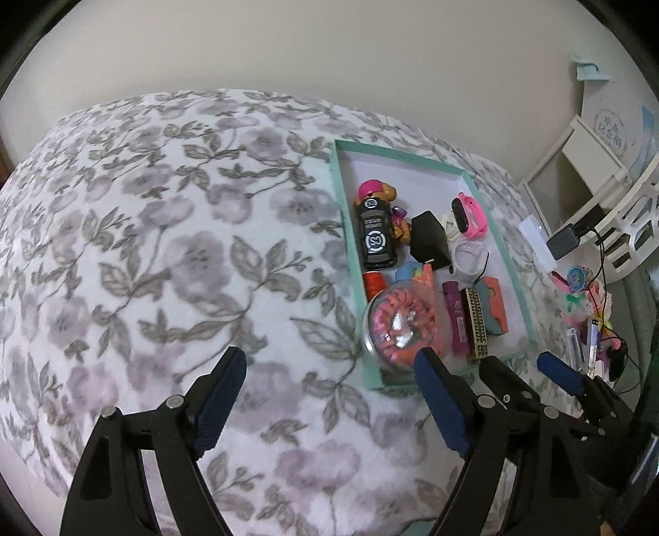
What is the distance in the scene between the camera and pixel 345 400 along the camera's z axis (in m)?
0.189

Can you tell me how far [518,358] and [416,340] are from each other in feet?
0.680

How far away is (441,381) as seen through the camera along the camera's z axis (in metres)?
0.082

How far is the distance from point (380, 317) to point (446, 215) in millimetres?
200

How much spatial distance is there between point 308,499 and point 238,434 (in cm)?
7.7

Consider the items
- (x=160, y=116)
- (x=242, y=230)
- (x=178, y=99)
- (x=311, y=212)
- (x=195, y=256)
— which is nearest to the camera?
(x=195, y=256)

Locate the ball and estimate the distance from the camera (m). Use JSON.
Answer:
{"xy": [402, 322], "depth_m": 0.171}

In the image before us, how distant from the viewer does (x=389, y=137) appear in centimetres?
38.1

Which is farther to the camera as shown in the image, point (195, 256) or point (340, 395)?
point (195, 256)

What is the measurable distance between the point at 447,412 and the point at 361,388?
0.430ft

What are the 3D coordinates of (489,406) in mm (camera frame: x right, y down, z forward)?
(54, 41, 65)

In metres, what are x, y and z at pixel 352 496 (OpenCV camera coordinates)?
(0.020, 0.173, 0.151)

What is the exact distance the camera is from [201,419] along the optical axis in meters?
0.064

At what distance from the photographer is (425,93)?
1.247ft

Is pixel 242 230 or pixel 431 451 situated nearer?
pixel 431 451

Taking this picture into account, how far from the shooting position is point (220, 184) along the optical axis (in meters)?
0.255

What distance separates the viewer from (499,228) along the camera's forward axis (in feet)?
1.146

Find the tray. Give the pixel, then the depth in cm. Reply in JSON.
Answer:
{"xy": [346, 231], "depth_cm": 24.3}

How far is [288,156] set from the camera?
29.8cm

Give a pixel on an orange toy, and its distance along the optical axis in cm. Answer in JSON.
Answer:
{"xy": [424, 274], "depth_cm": 23.1}
